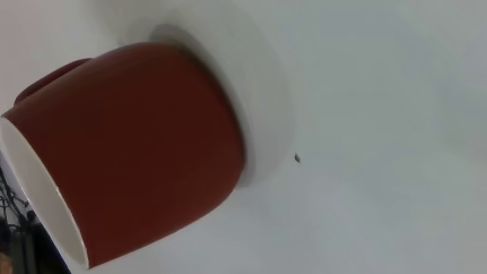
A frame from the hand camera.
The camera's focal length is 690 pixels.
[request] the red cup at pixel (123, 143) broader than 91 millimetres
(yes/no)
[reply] Yes.
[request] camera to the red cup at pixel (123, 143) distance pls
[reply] 297 millimetres.
